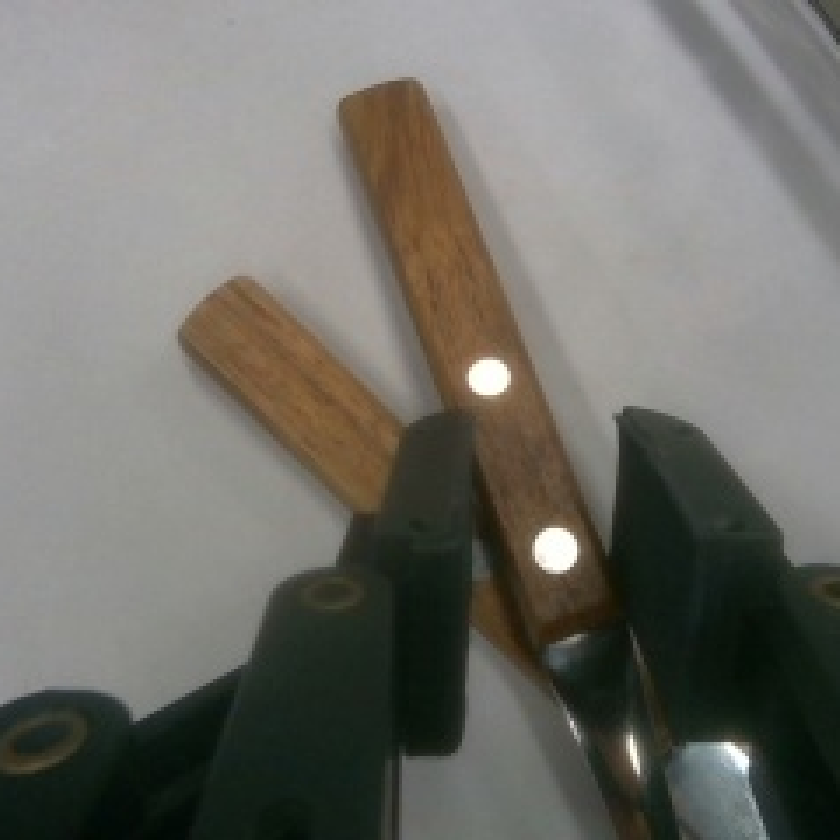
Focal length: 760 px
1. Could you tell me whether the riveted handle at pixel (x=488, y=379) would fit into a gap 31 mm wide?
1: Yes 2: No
1
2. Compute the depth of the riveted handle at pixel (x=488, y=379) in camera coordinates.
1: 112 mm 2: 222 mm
1
